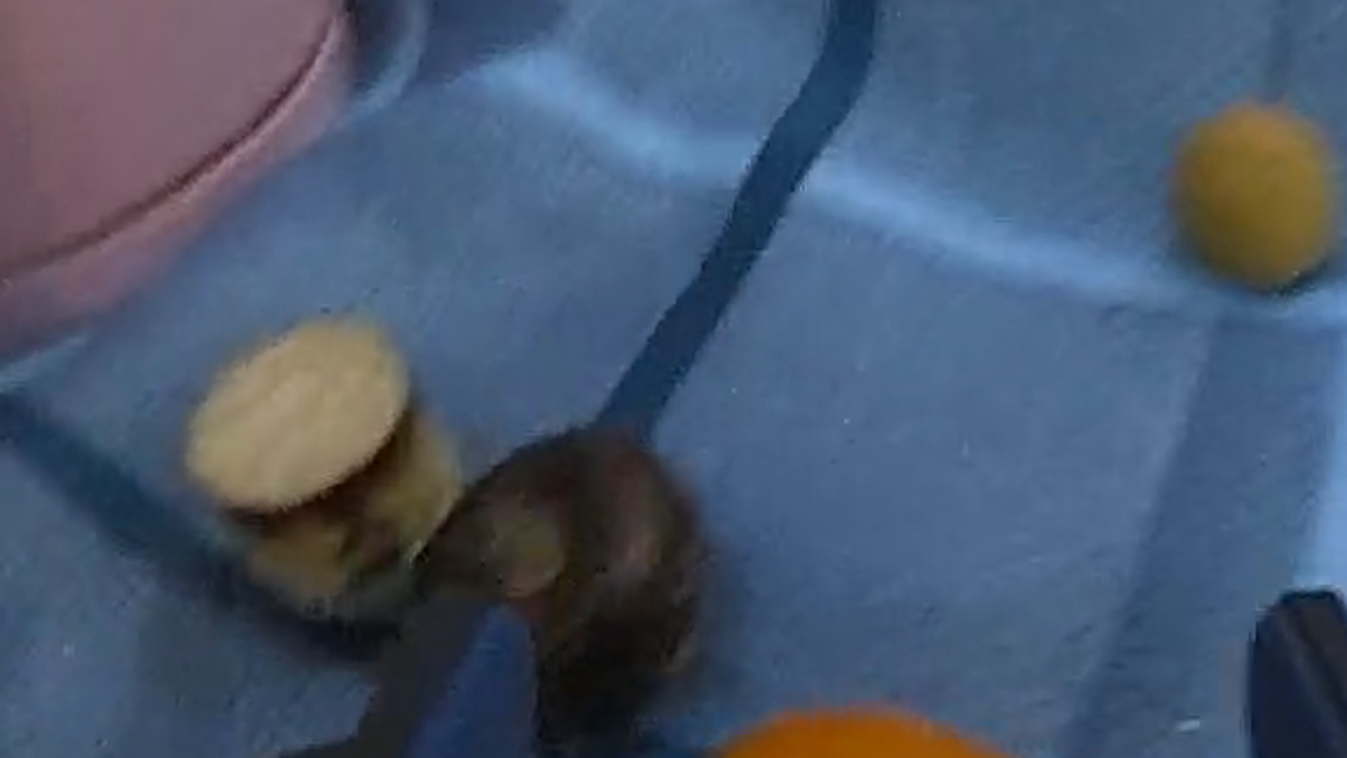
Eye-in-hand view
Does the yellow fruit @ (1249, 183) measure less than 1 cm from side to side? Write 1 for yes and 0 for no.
0
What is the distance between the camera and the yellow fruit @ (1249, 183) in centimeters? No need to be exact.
about 21 cm
